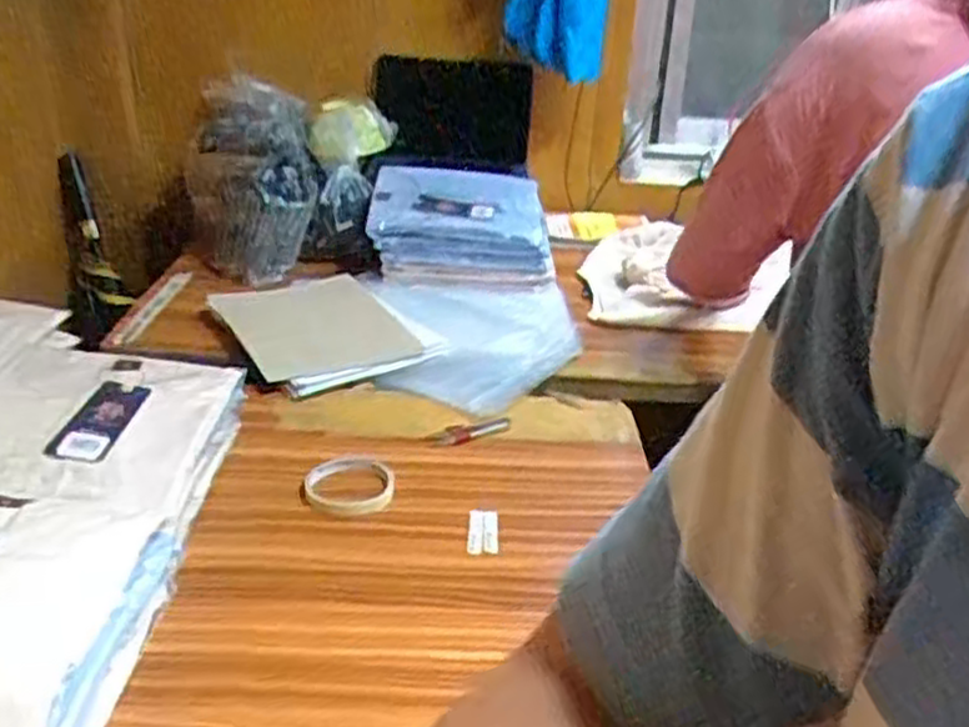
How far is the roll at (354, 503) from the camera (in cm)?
91.1
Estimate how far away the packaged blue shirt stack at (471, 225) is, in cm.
141.0
